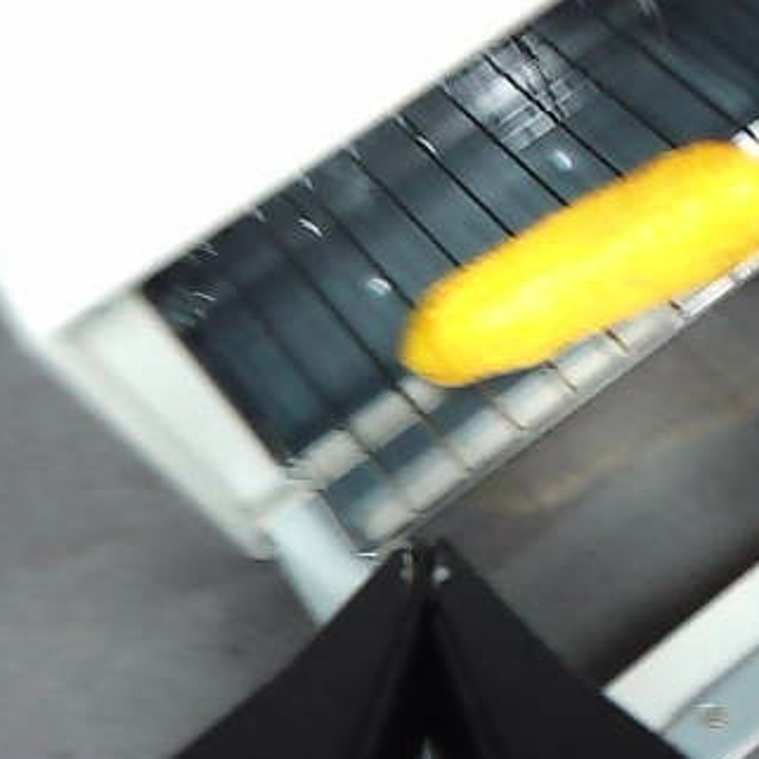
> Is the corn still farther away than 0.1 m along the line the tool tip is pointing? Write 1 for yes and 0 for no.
1
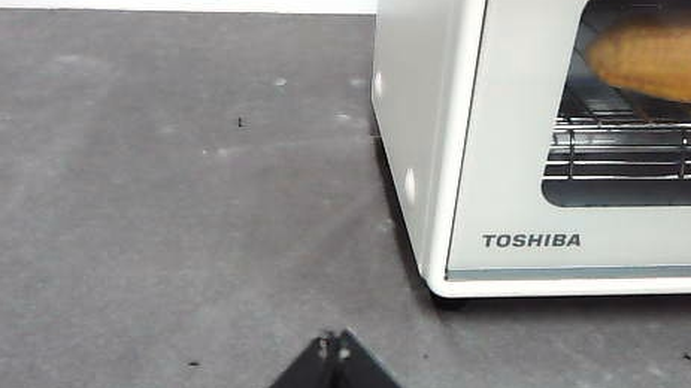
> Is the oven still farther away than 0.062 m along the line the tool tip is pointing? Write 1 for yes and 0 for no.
1
